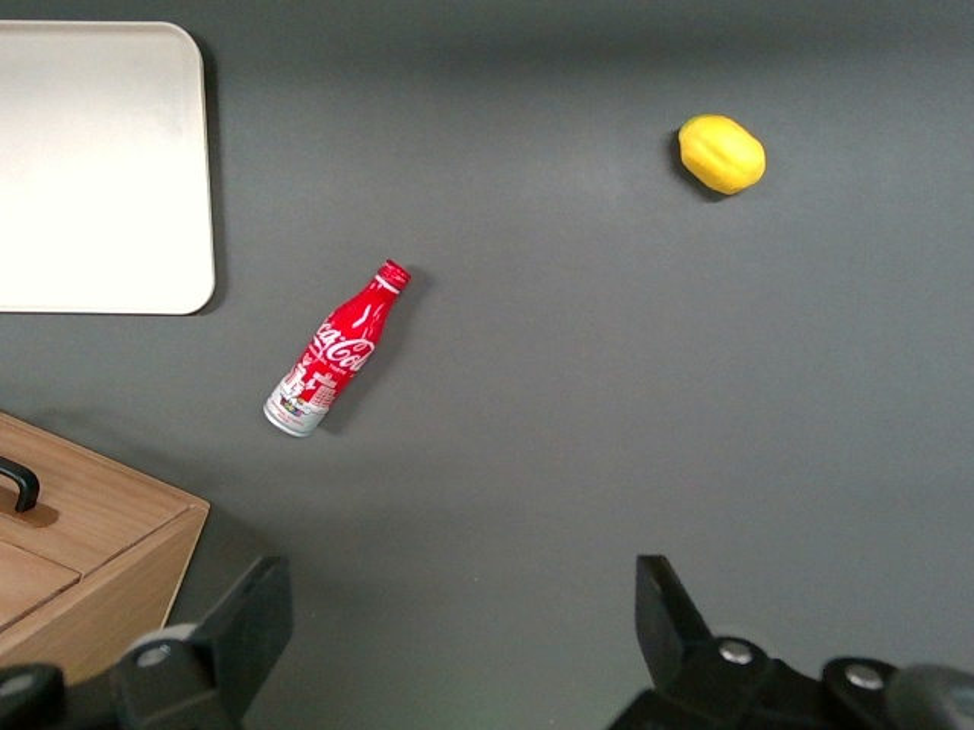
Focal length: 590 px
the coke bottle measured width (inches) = 2.0
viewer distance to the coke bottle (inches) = 20.7
